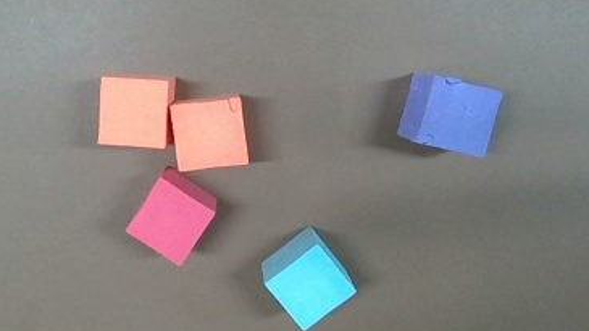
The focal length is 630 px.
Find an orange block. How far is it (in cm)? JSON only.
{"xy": [208, 126], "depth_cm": 54.6}
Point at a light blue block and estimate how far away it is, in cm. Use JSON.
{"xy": [309, 281], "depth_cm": 56.2}
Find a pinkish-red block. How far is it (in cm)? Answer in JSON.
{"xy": [176, 212], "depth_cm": 56.1}
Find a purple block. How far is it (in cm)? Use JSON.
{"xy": [449, 112], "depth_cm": 53.5}
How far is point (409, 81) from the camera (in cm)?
59.3
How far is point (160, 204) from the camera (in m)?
0.560
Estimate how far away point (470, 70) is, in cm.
59.0
